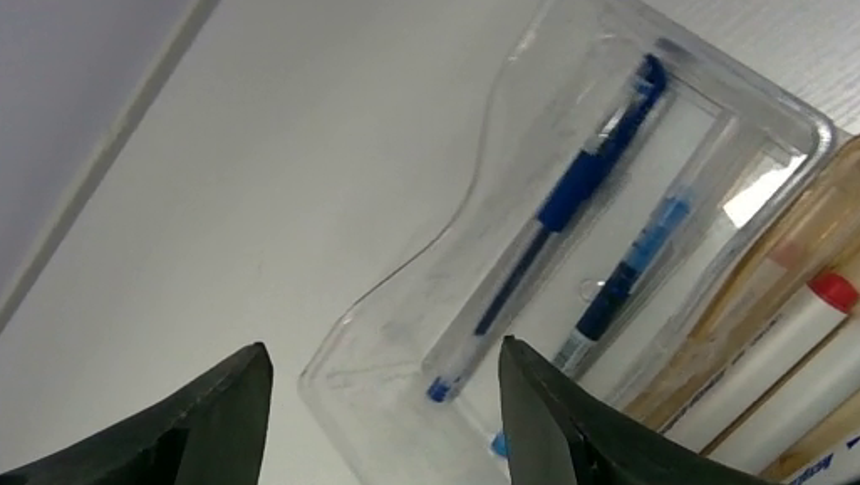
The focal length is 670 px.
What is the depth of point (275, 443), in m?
0.337
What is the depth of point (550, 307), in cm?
24.2
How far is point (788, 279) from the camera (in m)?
0.182
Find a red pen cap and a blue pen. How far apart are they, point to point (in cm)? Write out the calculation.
Red pen cap: at (830, 287), depth ≈ 17.6 cm
Blue pen: at (584, 175), depth ≈ 23.2 cm
Offset across the image ≈ 6.4 cm
Depth offset = 23.2 - 17.6 = 5.6 cm
Straight-line distance = √(offset across the image² + depth offset²) = √(6.4² + 5.6²) = 8.5 cm
